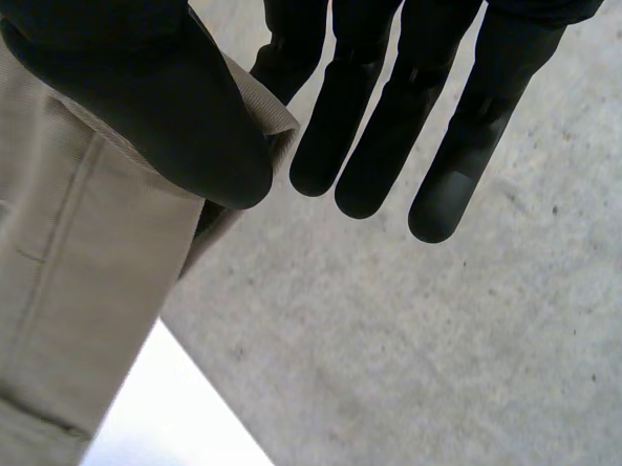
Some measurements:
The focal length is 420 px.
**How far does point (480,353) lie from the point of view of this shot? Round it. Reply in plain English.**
I'd say 63cm.

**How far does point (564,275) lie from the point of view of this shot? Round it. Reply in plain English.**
I'd say 61cm.

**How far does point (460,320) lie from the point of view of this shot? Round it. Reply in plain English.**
I'd say 63cm.

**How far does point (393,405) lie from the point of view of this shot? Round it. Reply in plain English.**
I'd say 65cm.

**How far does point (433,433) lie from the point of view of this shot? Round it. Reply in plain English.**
I'd say 64cm.

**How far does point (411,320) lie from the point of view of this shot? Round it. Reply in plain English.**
I'd say 65cm.

